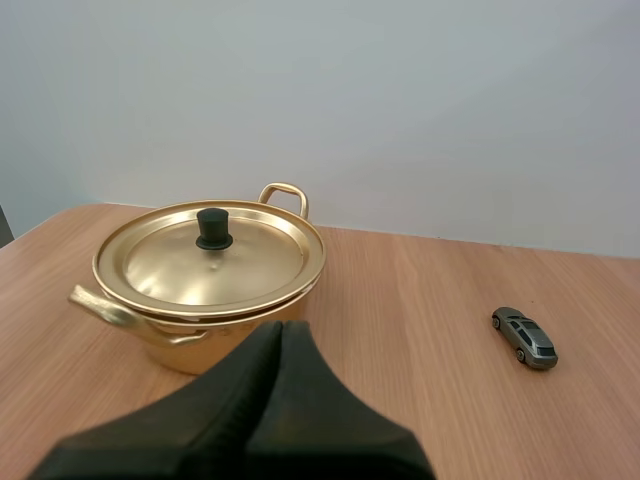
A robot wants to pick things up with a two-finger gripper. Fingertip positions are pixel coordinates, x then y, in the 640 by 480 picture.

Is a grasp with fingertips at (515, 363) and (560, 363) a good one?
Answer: Yes

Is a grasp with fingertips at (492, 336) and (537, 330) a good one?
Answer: Yes

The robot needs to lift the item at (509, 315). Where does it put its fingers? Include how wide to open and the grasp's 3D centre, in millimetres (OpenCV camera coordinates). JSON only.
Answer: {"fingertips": [[487, 351], [552, 332]], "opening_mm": 76, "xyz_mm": [167, 88, 332]}

